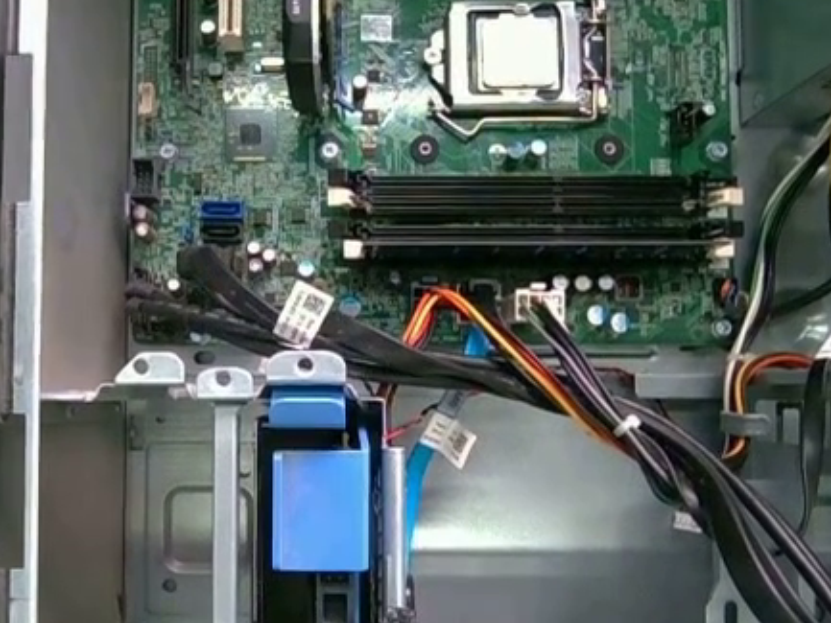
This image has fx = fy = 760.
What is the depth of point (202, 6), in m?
0.31
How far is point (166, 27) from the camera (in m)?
0.31
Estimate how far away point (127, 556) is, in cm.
31.5
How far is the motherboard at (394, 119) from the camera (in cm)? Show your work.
Real span ≈ 24.3 cm
Opposite edges: (135, 119), (730, 119)
Apparent span = 730 − 135 = 595 px
Depth = focal length × real span ÷ apparent span = 760 × 24.3 ÷ 595 = 31.0 cm
